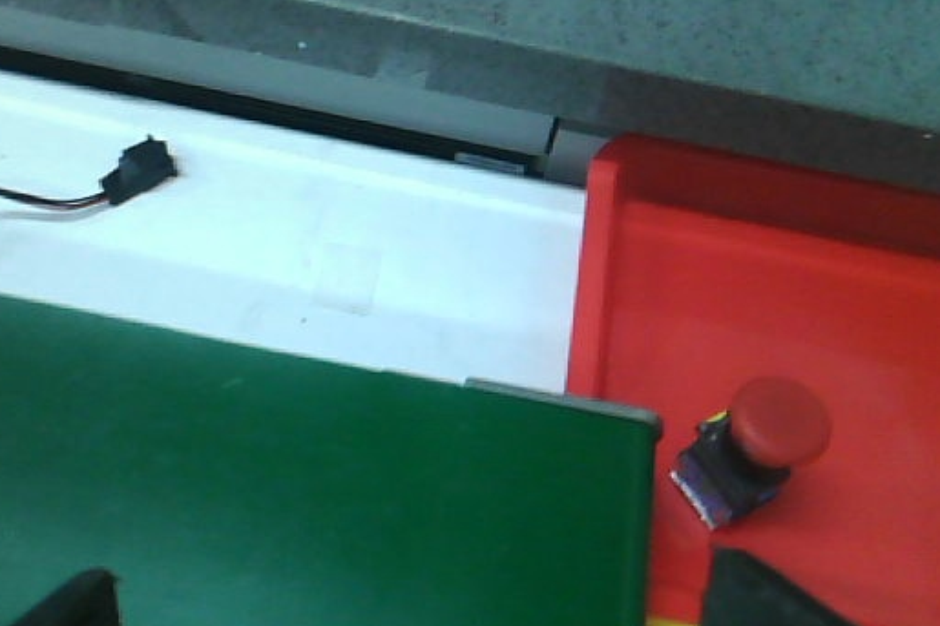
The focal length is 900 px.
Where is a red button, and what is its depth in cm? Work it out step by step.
Location: (756, 446)
Opposite edges: (731, 422), (831, 422)
Size in the image = 831 − 731 = 100 px
Real size ≈ 3.8 cm
Depth = focal length × real size ÷ size in the image = 900 × 3.8 ÷ 100 = 34.2 cm
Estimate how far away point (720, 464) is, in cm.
37.6
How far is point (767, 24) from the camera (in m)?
0.42
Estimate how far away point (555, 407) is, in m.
0.35
